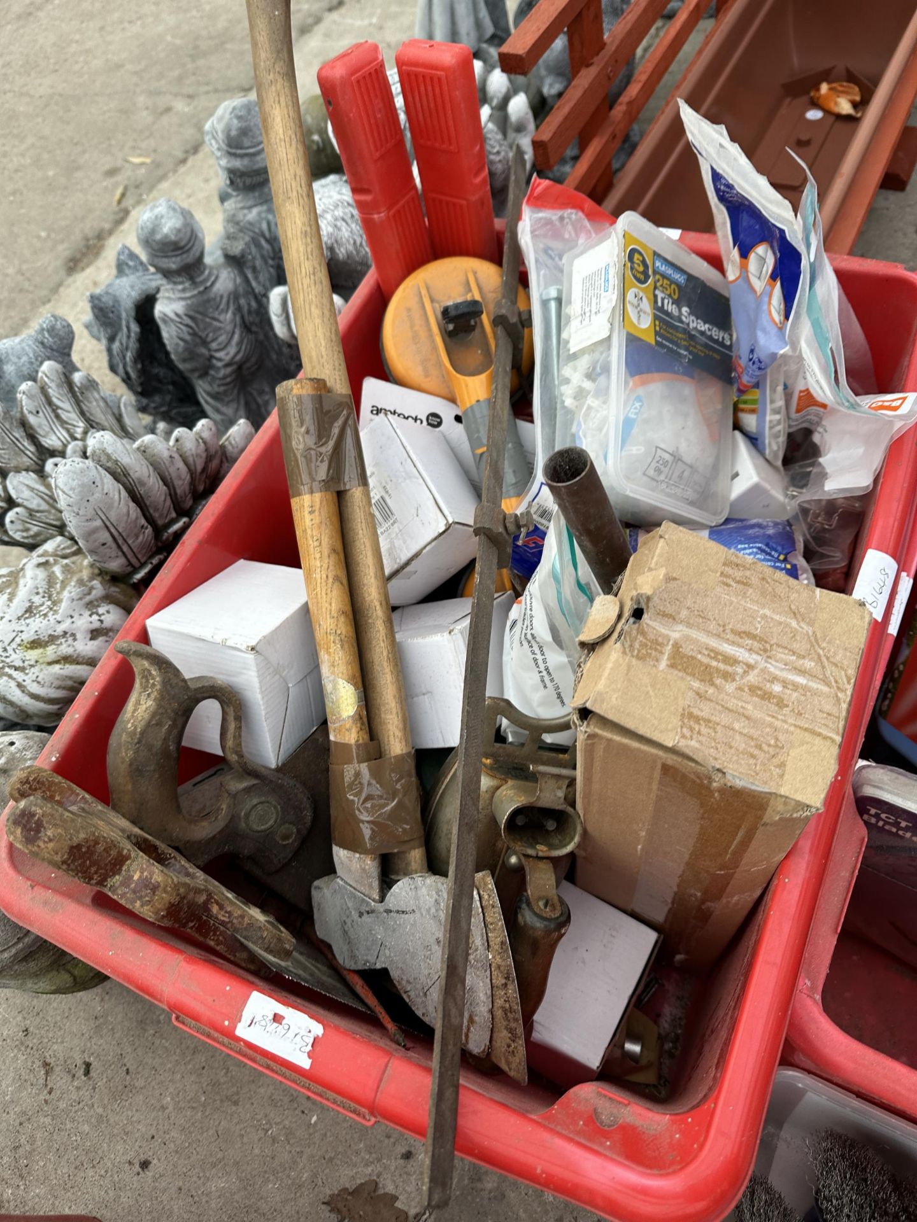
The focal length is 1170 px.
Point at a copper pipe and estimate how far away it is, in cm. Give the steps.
Position in the image: (588, 513)
Edge pixels: (560, 450), (616, 584)
Apparent size = √((616 - 560)² + (584 - 450)²) = 145 px
Actual size ≈ 9.5 cm
Distance from the camera = focal length × actual size / apparent size = 1170 × 9.5 / 145 = 76.7 cm
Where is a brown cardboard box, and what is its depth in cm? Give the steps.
Position in the image: (705, 732)
Edge pixels: (665, 945), (742, 556)
Apparent size = √((742 - 665)² + (945 - 556)²) = 397 px
Actual size ≈ 24.5 cm
Distance from the camera = focal length × actual size / apparent size = 1170 × 24.5 / 397 = 72.2 cm
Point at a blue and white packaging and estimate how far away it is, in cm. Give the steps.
Position in the image: (752, 543)
Edge pixels: (630, 528), (798, 552)
Apparent size = √((798 - 630)² + (552 - 528)²) = 170 px
Actual size ≈ 13.6 cm
Distance from the camera = focal length × actual size / apparent size = 1170 × 13.6 / 170 = 93.6 cm
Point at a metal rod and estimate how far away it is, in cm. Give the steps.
Position in the image: (469, 762)
Edge pixels: (432, 1208), (519, 153)
Apparent size = √((519 - 432)² + (1208 - 153)²) = 1059 px
Actual size ≈ 69.6 cm
Distance from the camera = focal length × actual size / apparent size = 1170 × 69.6 / 1059 = 76.9 cm
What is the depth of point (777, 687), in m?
0.714
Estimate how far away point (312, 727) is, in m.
0.986
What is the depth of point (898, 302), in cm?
103.2
